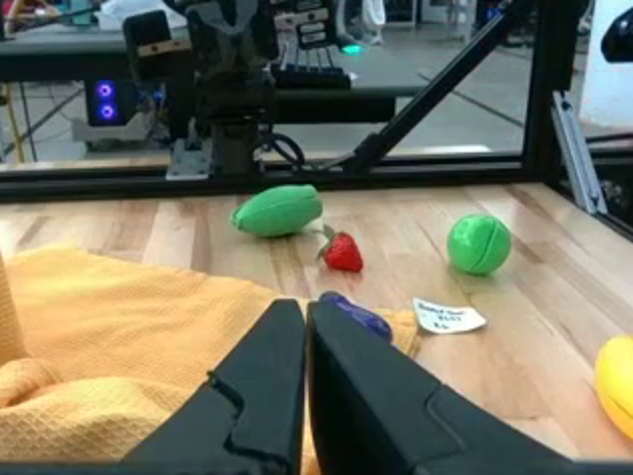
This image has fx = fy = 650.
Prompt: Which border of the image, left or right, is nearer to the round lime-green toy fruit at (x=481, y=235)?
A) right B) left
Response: A)

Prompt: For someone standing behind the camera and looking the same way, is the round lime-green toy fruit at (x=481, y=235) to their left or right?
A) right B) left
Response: A)

